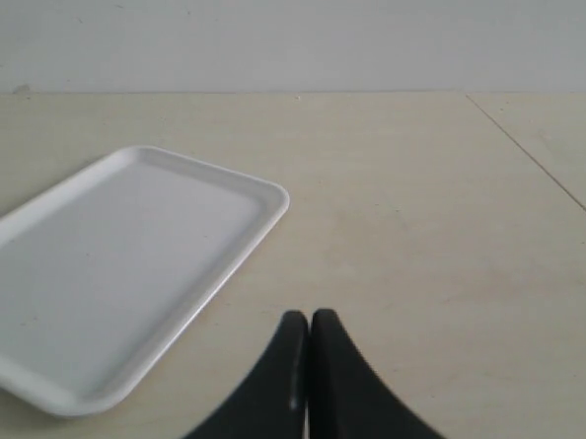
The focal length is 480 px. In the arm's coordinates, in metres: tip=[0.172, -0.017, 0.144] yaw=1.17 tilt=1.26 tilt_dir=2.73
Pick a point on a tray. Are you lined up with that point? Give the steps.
Tray: pixel (119, 266)
Spot straight below the gripper: below the picture
Gap right in the picture ~ -0.137 m
Gap up in the picture ~ 0.190 m
Picture right, in the arm's axes = (cos(yaw), sin(yaw)) = (cos(1.17), sin(1.17)) = (0.390, 0.921)
Picture up, in the arm's axes = (-sin(yaw), cos(yaw)) = (-0.921, 0.390)
Move = gap right * picture right + gap up * picture up = -0.137 * (0.390, 0.921) + 0.190 * (-0.921, 0.390) = (-0.228, -0.052) m
Target = tip + move = (0.172, -0.017) + (-0.228, -0.052) = (-0.056, -0.069) m
Distance to move = sqrt((-0.228)**2 + (-0.052)**2) = 0.234 m
Lined up (within 0.02 m)? 0.234 >= 0.02, so no
